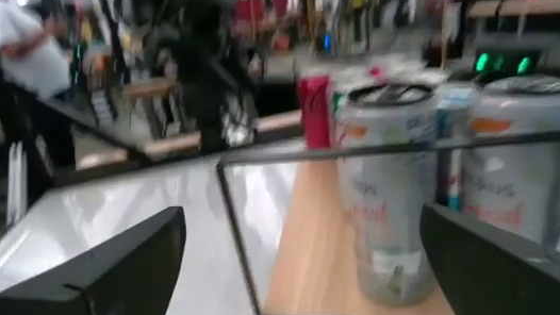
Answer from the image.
- distance from camera to point (481,10): 3.46 m
- point (25,241) behind point (357,170) (depth): 0.31 m
- point (215,143) camera range: 0.73 m
